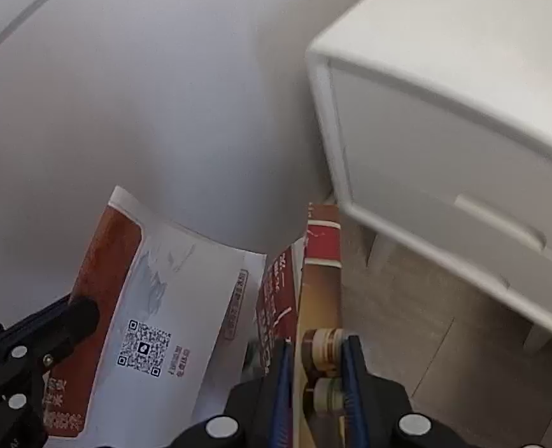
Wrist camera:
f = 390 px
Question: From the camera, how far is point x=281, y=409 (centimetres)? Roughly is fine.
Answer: 8 cm from the camera.

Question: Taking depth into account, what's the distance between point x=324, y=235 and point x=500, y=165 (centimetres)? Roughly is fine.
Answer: Somewhere around 17 cm.

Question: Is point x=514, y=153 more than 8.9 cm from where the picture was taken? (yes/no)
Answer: yes

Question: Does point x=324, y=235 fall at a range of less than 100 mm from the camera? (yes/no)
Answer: no

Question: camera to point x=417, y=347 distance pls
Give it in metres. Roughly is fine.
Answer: Roughly 0.62 m.

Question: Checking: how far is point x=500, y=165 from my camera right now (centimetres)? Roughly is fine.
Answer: About 24 cm.

